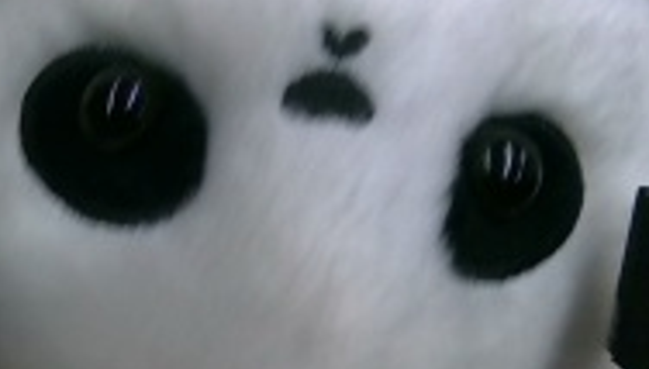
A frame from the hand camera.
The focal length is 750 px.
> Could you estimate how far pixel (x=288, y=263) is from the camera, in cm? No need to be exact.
8 cm
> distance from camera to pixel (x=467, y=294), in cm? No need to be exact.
8 cm
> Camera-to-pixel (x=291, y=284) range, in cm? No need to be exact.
8 cm
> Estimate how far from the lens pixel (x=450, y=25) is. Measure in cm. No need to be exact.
8 cm
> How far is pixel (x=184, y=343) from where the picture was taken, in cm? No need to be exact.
8 cm
